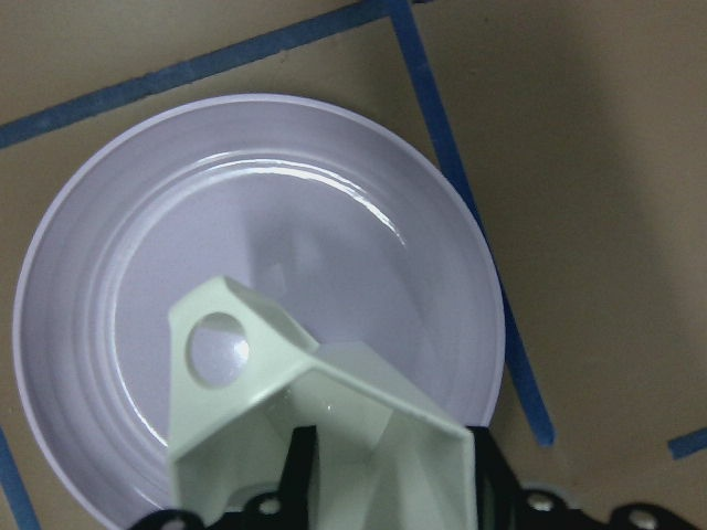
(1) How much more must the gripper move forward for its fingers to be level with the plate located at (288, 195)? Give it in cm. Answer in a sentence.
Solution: The axial distance from the jaws to the plate is 7.2 cm.
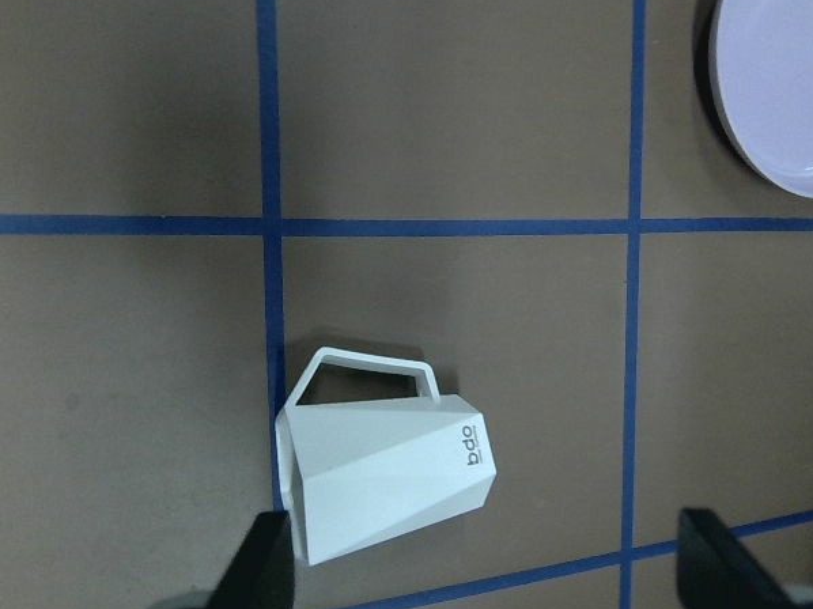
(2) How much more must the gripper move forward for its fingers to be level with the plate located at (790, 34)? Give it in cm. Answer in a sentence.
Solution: The axial distance from the jaws to the plate is 31.1 cm.
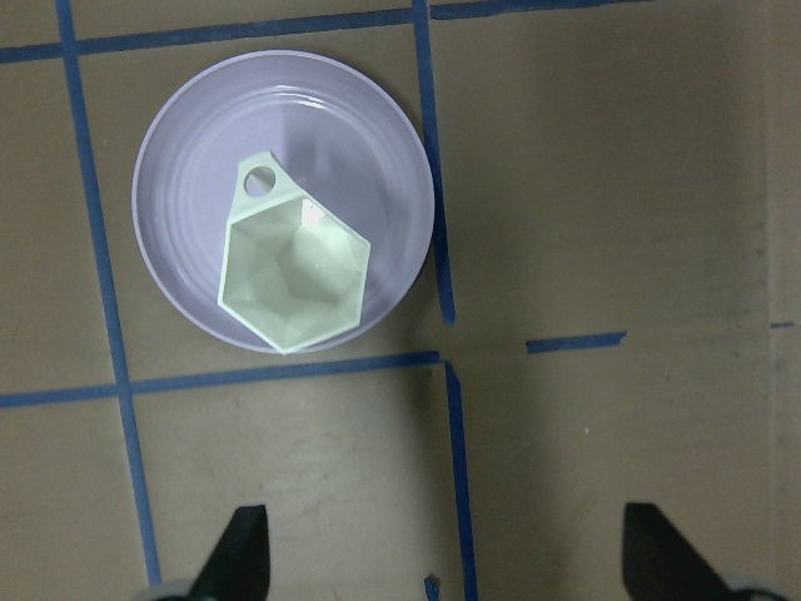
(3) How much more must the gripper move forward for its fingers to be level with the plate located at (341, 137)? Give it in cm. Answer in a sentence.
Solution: The axial distance from the jaws to the plate is 25.2 cm.
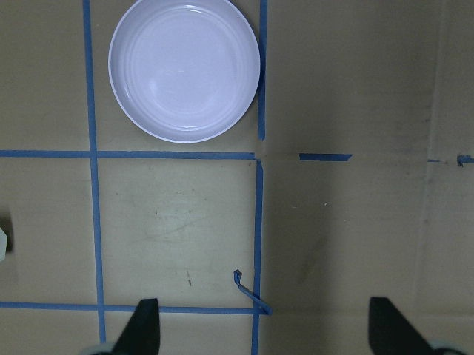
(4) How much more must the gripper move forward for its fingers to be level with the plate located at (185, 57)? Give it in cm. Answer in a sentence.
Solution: The axial distance from the jaws to the plate is 32.5 cm.
